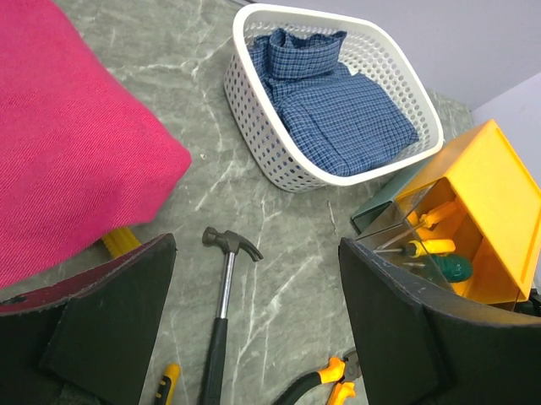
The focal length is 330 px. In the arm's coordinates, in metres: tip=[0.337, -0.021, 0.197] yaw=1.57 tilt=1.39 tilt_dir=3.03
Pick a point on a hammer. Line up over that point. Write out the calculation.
Hammer: pixel (230, 240)
Going straight down, the gripper lands at: (154, 306)
Gap right in the picture ≈ 0.060 m
Gap up in the picture ≈ 0.069 m
Picture right, in the arm's axes = (cos(yaw), sin(yaw)) = (cos(1.57), sin(1.57)) = (0.001, 1.000)
Picture up, in the arm's axes = (-sin(yaw), cos(yaw)) = (-1.000, 0.001)
Move = gap right * picture right + gap up * picture up = 0.060 * (0.001, 1.000) + 0.069 * (-1.000, 0.001) = (-0.069, 0.060) m
New position = tip + move = (0.337, -0.021) + (-0.069, 0.060) = (0.268, 0.039) m
Length of the move = sqrt((-0.069)^2 + 0.060^2) = 0.091 m
Lined up before the move (within 0.02 m)? 0.091 >= 0.02, so no
